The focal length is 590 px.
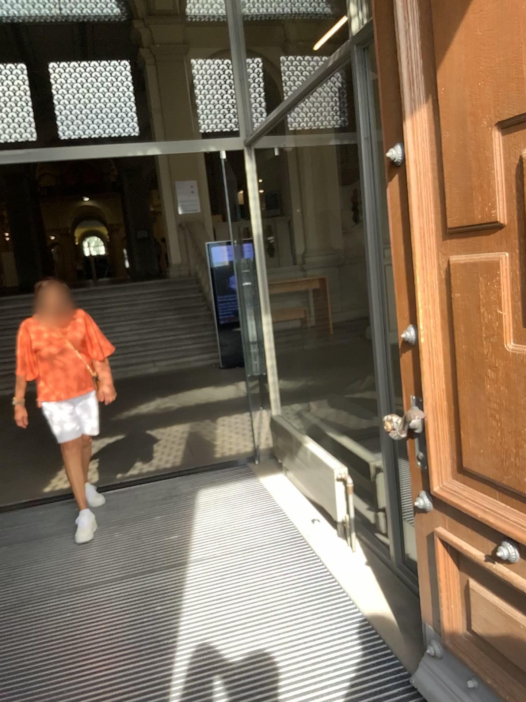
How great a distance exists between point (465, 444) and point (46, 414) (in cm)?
270

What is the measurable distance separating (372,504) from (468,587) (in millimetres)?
1623

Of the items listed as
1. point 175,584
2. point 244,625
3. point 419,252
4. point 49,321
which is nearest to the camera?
point 419,252

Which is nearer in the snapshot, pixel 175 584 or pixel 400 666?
pixel 400 666

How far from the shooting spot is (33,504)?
4066 mm

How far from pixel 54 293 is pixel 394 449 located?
2146 millimetres

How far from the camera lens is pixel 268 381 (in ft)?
14.7

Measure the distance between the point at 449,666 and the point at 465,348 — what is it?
3.45 ft

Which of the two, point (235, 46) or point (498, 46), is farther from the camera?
point (235, 46)

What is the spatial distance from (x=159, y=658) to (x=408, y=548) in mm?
1167

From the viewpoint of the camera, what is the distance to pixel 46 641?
2494 mm

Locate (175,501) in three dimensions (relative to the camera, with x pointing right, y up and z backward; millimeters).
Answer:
(-565, -1036, -3854)

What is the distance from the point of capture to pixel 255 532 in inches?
130

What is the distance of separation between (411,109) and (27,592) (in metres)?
2.77

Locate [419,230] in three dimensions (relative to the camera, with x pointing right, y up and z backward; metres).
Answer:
(0.43, 0.31, -1.62)

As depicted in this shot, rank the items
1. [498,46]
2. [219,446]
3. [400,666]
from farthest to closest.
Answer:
[219,446] > [400,666] > [498,46]

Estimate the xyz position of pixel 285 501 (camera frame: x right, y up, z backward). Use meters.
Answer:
(0.14, -0.97, -3.60)

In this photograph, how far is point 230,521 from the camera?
3.48 meters

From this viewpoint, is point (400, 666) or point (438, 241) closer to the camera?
point (438, 241)

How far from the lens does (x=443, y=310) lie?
5.18 ft

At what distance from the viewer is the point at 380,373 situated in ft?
7.75

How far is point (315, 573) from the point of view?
110 inches

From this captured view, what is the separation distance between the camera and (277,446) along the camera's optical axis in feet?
15.3
